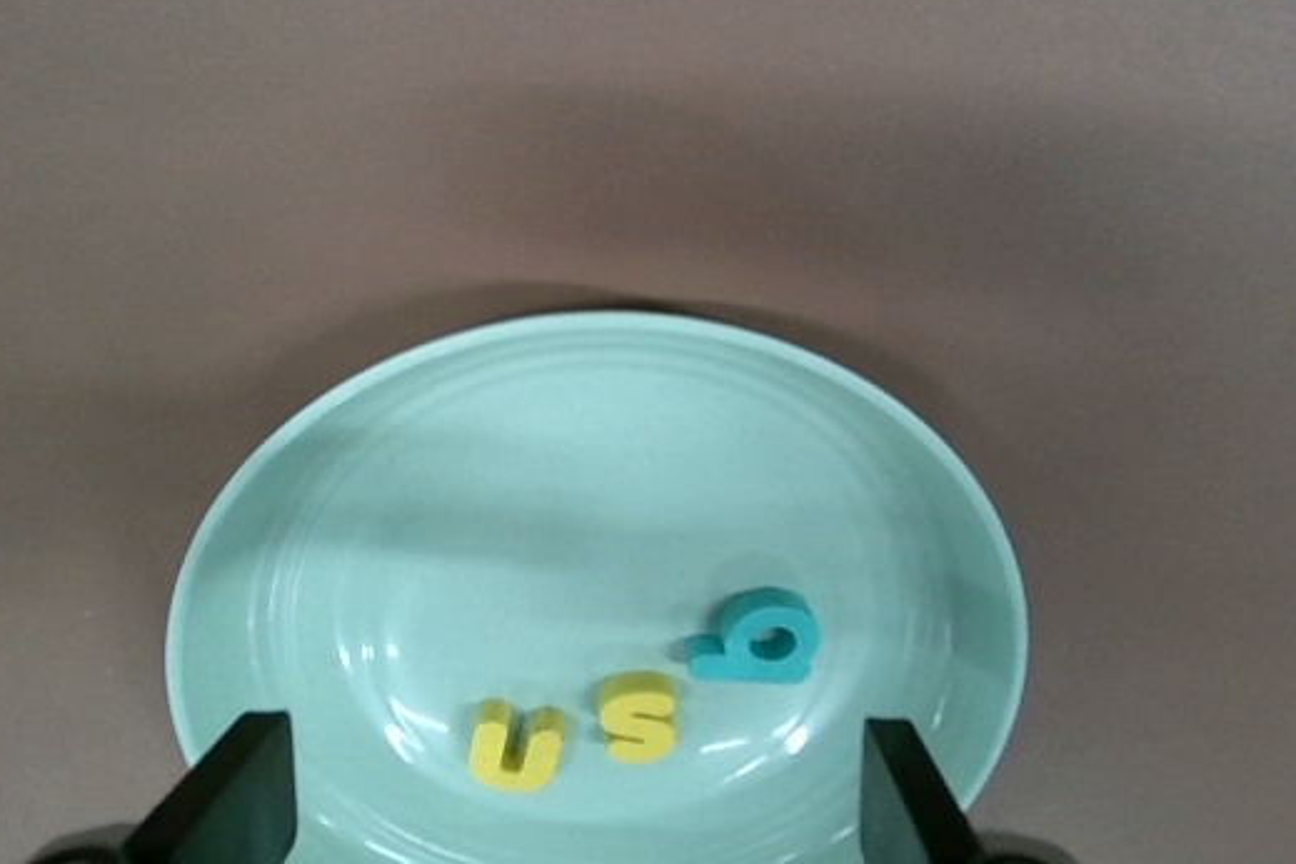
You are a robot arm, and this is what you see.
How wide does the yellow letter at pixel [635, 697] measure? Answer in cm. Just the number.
1.9
